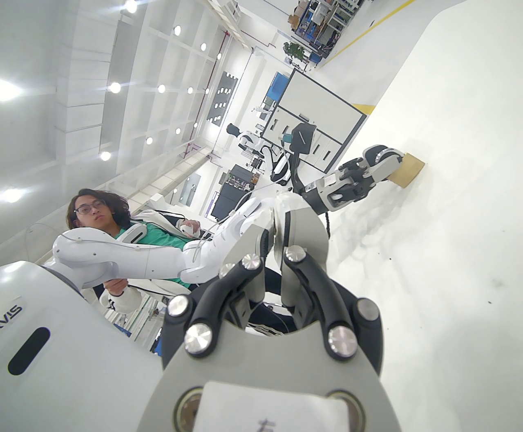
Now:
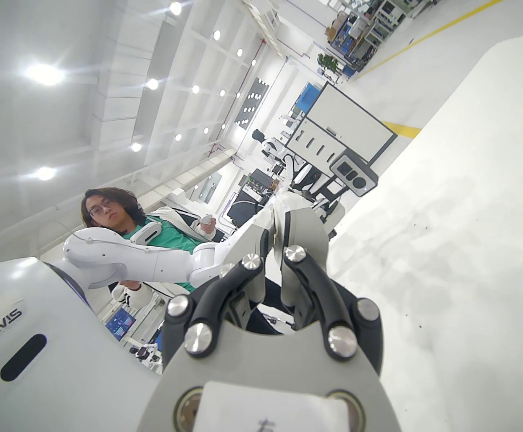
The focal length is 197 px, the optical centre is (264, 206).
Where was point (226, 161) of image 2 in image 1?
[203, 161]
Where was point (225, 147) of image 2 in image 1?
[200, 146]
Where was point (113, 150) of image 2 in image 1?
[82, 162]
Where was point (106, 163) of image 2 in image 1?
[76, 176]
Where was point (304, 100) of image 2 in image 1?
[274, 90]
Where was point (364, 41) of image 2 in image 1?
[327, 26]
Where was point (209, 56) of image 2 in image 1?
[172, 53]
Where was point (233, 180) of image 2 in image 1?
[212, 179]
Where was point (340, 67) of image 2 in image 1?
[307, 54]
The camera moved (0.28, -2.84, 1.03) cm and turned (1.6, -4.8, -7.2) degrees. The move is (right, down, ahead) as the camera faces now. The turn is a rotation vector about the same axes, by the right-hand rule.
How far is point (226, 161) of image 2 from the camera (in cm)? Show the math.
In image 1: (203, 161)
Lens distortion: small
Corrected for the turn = (203, 161) rotated by (-1.6, 4.8, 7.2) degrees = (227, 162)
Disparity in x = 227 - 226 = 1 px, too small to triangulate
Depth ≈ 594.3 cm
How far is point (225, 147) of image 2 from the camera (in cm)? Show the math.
In image 1: (200, 146)
Lens distortion: small
Corrected for the turn = (200, 146) rotated by (-1.6, 4.8, 7.2) degrees = (226, 147)
Disparity in x = 226 - 225 = 1 px, too small to triangulate
Depth ≈ 629.6 cm
